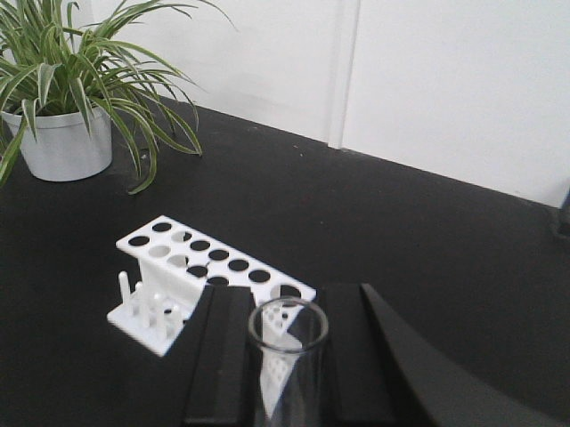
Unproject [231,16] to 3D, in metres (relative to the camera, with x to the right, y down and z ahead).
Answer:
(-0.114, -0.388, 0.944)

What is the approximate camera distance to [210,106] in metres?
1.088

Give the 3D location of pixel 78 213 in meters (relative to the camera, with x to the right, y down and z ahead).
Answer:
(-0.322, 0.024, 0.694)

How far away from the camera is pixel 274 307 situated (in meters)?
0.109

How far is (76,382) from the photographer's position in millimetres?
445

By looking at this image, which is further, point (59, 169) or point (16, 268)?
point (59, 169)

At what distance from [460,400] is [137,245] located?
485 mm

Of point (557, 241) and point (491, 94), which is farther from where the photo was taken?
point (491, 94)

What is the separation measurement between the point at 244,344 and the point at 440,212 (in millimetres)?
707

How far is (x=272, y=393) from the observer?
0.093 metres

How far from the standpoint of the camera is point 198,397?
0.077m

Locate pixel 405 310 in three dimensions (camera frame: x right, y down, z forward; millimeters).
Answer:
(151, 140, 550)

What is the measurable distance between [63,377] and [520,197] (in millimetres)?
760

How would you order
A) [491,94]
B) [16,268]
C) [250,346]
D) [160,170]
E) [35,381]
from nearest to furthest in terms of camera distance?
[250,346]
[35,381]
[16,268]
[491,94]
[160,170]

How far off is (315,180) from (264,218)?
0.519 feet

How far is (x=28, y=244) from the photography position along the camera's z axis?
0.624 metres

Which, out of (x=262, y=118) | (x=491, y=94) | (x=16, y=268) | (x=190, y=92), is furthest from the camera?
(x=190, y=92)

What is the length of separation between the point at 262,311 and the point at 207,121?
966 millimetres

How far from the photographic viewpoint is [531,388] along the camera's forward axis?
1.522 feet

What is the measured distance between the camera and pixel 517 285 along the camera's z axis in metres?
0.600

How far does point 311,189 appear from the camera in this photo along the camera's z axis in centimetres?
78.9

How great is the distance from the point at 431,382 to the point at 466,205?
29.66 inches

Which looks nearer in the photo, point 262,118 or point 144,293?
point 144,293
